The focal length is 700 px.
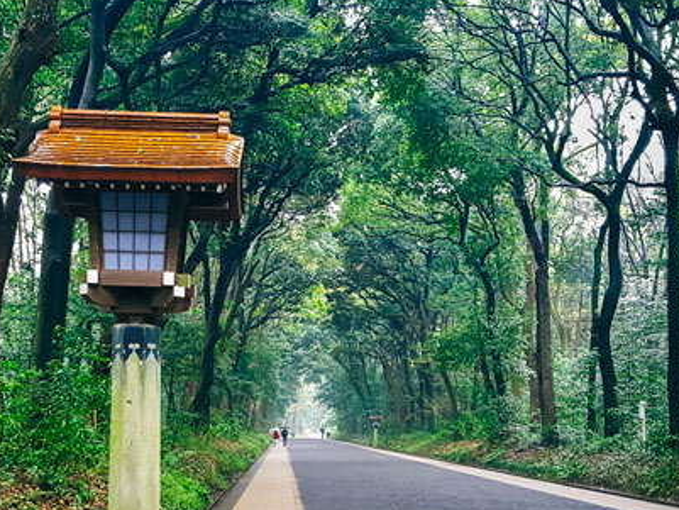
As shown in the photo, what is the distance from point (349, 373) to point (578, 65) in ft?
106

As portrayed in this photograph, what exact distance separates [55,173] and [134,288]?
862 mm

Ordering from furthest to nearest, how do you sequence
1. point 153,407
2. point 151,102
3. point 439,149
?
point 439,149, point 151,102, point 153,407

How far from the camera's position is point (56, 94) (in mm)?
15899

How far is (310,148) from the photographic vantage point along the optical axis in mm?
17740

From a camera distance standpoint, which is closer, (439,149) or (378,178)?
(439,149)

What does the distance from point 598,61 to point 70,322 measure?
17.3 metres

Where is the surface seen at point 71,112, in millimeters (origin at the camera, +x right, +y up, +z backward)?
(-1874, 992, -4936)

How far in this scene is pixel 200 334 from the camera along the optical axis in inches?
876

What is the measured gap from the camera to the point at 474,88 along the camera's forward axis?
19572 millimetres

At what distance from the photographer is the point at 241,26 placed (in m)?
12.7

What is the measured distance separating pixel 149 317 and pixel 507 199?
1988 centimetres

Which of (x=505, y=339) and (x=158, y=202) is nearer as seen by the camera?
(x=158, y=202)

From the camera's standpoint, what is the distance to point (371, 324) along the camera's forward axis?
36560 millimetres

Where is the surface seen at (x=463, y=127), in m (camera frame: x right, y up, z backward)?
(3.38, 3.46, -19.23)

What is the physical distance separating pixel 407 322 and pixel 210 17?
70.6ft

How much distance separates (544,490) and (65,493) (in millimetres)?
10120

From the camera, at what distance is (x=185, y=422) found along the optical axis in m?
17.8

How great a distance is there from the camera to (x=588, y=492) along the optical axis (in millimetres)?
14110

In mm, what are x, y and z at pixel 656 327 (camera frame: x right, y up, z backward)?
(9410, -2176, -20612)

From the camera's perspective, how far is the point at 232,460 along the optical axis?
1890 cm

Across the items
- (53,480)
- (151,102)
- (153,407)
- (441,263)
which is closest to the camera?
(153,407)

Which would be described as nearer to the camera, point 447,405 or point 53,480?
point 53,480
